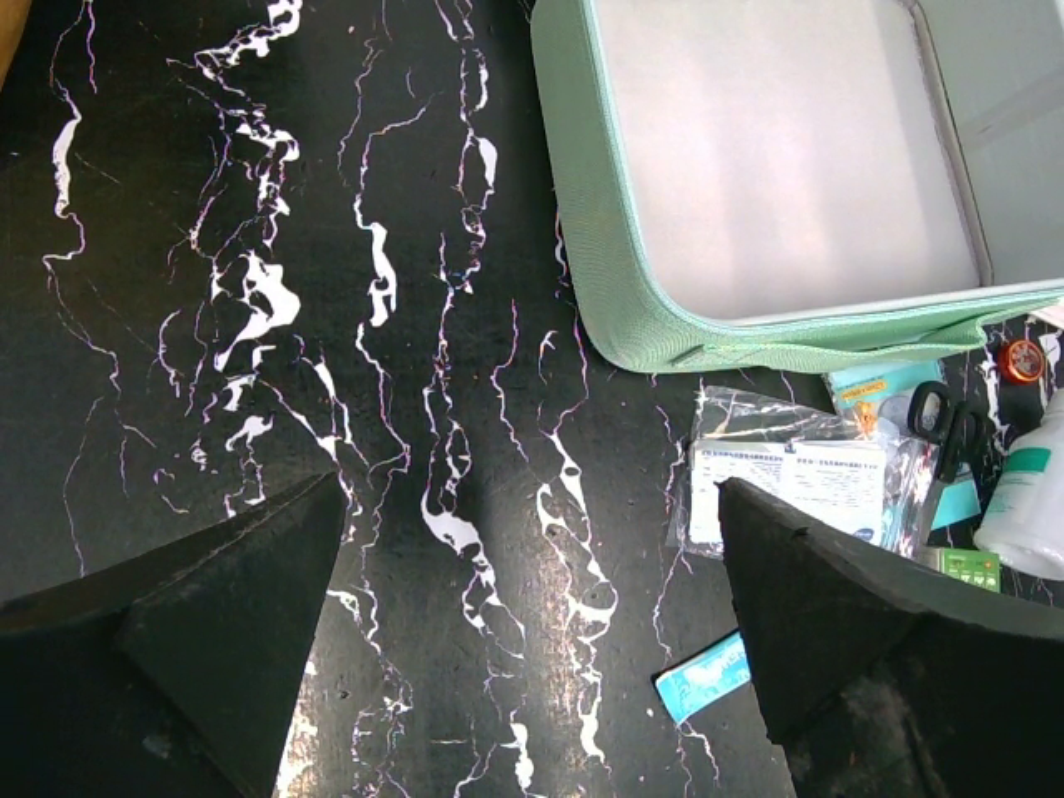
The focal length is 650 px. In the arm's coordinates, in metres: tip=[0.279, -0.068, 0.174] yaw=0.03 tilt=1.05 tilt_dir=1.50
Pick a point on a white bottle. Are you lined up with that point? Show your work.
White bottle: pixel (1021, 531)
Where the gripper would land if it went straight down: (465, 504)
Offset right in the image ≈ 0.270 m
Offset up in the image ≈ -0.010 m
Image right, in the arm's axes = (cos(yaw), sin(yaw)) = (cos(0.03), sin(0.03)) = (1.000, 0.030)
Image up, in the arm's axes = (-sin(yaw), cos(yaw)) = (-0.030, 1.000)
Move = offset right · image right + offset up · image up = 0.270 · (1.000, 0.030) + (-0.010) · (-0.030, 1.000) = (0.270, -0.002) m
Target = tip + move = (0.279, -0.068) + (0.270, -0.002) = (0.549, -0.070) m
Length of the move = √(0.270² + (-0.002)²) = 0.270 m
Lined up (within 0.02 m)? 0.270 ≥ 0.02, so no
